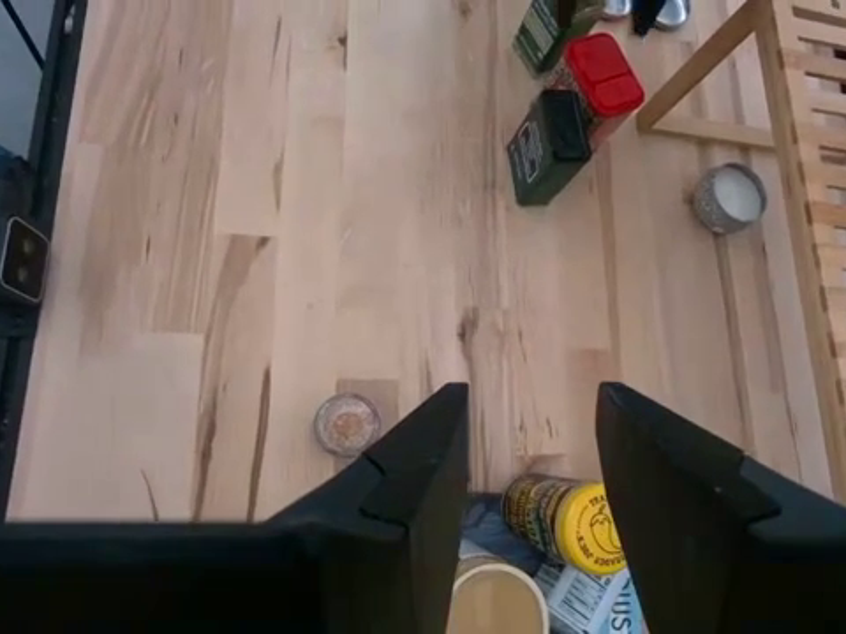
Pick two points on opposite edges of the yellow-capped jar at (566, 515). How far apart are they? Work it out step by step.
Actual size ≈ 4.1 cm
Edges: (560, 558), (571, 481)
Size in the image = √((571 − 560)² + (558 − 481)²) = 78 px
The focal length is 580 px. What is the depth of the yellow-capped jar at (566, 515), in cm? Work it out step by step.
Depth = focal length × actual size / size in the image = 580 × 4.1 / 78 = 30.5 cm
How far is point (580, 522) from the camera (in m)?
0.310
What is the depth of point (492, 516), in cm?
40.2
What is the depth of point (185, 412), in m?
0.369
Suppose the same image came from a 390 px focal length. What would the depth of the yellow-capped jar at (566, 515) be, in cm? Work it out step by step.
Depth = focal length × actual size / size in the image = 390 × 4.1 / 78 = 20.5 cm
